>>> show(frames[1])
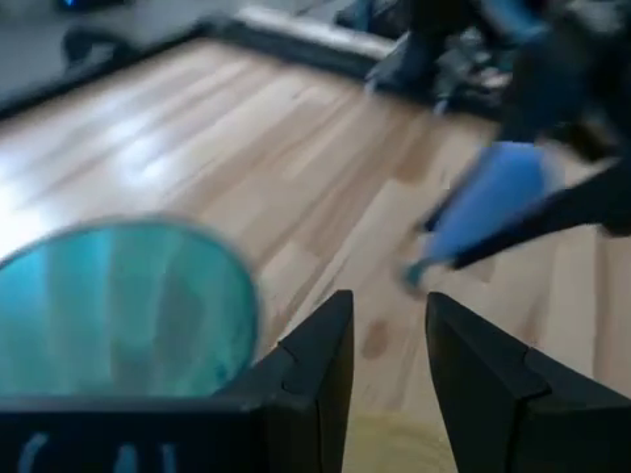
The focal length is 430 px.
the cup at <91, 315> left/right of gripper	Left
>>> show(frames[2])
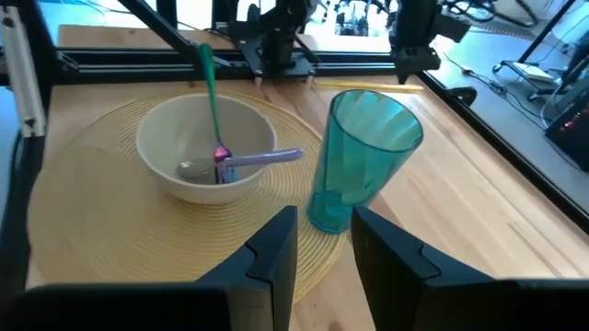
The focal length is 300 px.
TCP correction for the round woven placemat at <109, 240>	Left by 20 centimeters; down by 12 centimeters
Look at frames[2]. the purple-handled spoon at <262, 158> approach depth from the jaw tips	20 centimeters
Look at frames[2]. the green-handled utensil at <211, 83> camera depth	37 centimeters
